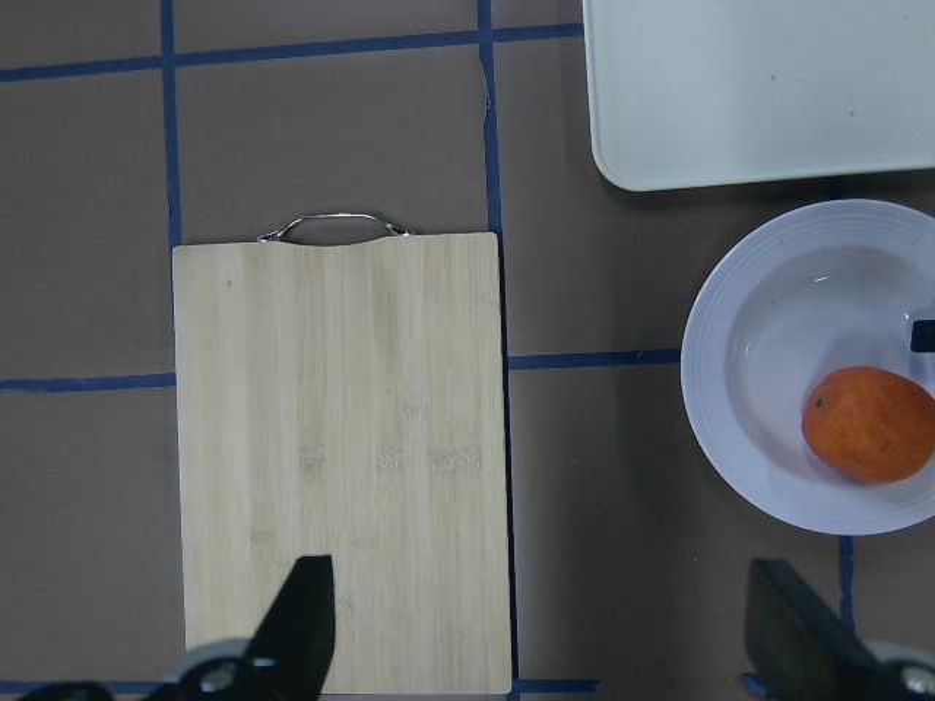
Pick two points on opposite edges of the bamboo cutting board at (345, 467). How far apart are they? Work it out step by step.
Actual size: about 24.7 cm
Edges: (180, 473), (504, 463)
Size in pixels = sqrt((504 - 180)^2 + (473 - 463)^2) = 324 px
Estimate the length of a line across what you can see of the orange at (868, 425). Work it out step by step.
Actual size: about 7.9 cm
Edges: (868, 367), (868, 484)
Size in pixels = 484 - 367 = 117 px
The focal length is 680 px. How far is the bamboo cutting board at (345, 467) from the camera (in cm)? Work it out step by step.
Distance = focal length * actual size / size in pixels = 680 * 24.7 / 324 = 51.8 cm
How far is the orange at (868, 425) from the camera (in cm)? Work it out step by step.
Distance = focal length * actual size / size in pixels = 680 * 7.9 / 117 = 45.9 cm
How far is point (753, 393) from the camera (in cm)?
47.5
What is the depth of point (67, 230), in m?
0.522
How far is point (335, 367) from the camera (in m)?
0.504
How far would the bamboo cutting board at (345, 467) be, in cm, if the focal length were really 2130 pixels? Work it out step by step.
Distance = focal length * actual size / size in pixels = 2130 * 24.7 / 324 = 162.4 cm
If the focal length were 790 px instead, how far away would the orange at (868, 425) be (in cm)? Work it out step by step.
Distance = focal length * actual size / size in pixels = 790 * 7.9 / 117 = 53.3 cm
